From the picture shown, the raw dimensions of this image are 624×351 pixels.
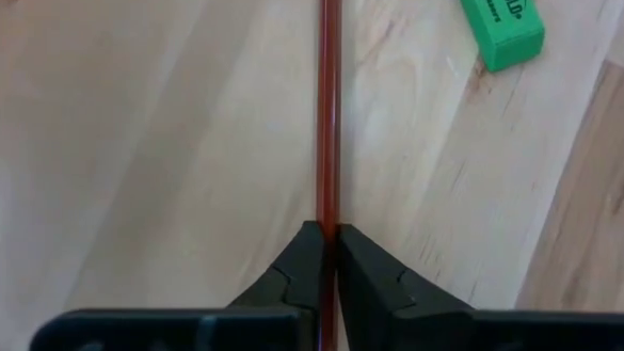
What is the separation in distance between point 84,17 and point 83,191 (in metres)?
0.047

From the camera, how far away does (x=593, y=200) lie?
110 millimetres

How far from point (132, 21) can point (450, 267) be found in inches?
4.49

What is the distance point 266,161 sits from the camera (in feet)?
0.317

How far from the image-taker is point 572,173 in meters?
0.109

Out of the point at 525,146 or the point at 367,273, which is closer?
the point at 367,273

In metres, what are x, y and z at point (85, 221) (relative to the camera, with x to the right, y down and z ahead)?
(-0.061, 0.012, 0.090)

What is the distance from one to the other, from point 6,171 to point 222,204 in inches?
2.23

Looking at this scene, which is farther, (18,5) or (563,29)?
(563,29)

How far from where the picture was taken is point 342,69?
0.323ft

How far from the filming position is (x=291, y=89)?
0.316ft

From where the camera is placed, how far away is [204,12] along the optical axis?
95 mm

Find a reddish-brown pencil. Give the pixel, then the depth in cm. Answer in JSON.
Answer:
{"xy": [329, 113], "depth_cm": 9.5}

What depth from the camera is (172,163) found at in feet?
0.306

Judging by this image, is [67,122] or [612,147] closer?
[67,122]

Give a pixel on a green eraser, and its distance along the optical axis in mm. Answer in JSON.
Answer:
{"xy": [501, 25], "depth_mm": 99}

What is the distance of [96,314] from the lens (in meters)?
0.034

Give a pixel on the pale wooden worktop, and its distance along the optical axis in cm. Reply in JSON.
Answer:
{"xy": [152, 146], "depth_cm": 9.3}

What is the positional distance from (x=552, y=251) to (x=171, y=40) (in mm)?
129

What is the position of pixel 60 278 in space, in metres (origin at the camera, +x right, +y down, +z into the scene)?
(-0.067, 0.028, 0.089)
